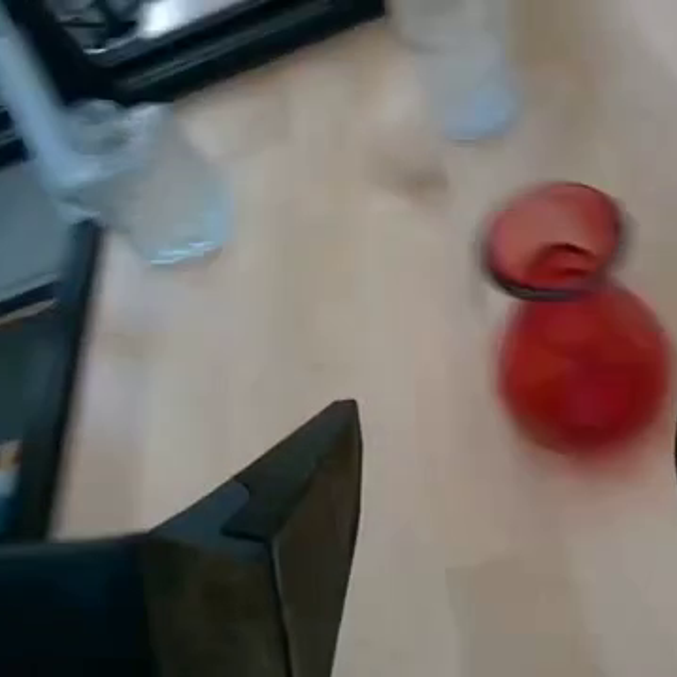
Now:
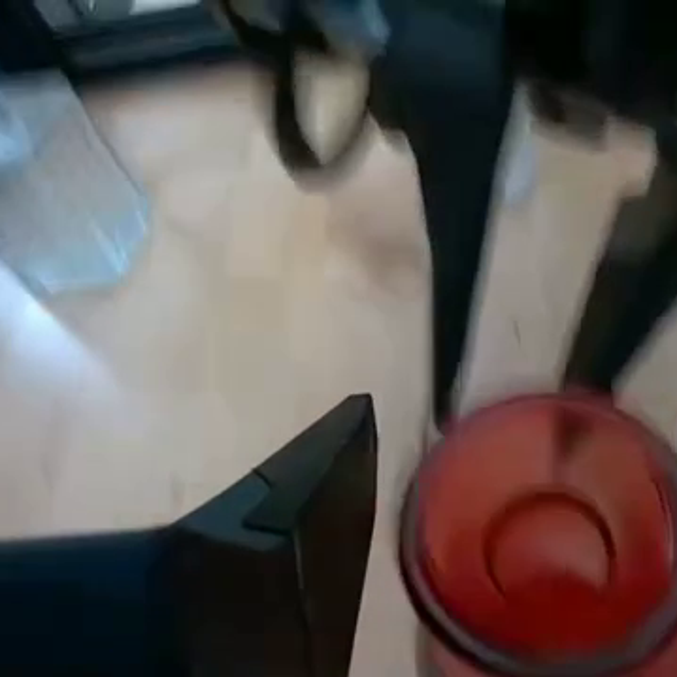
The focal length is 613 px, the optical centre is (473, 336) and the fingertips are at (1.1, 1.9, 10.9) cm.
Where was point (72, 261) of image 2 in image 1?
[184, 236]
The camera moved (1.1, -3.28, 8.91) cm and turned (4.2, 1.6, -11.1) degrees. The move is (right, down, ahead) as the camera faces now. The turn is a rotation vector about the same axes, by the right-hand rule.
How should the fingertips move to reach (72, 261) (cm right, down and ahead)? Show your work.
Same point in image 1: (184, 236)
Lens distortion: small
Corrected for the turn = (184, 236) rotated by (-4.2, -1.6, 11.1) degrees = (187, 225)
Disparity in x = 187 - 72 = 115 px
Pixels from centre = 187 - 473 = -286 px
Depth = (focal length × move right - pixels from centre × move ahead) / disparity = (613 × 1.1 - (-286) × 8.91) / 115 = (674.3 - (-2548.26)) / 115 = 3222.56 / 115 = 28.0 cm
Right of the camera ≈ -18.5 cm
Down from the camera ≈ -3.5 cm
Offset = (right, down, depth) - fingertips = (-18.5, -3.5, 28.0) - (1.1, 1.9, 10.9) = (-19.6, -5.4, 17.1) cm
Would closing now pinch that exact spot? no
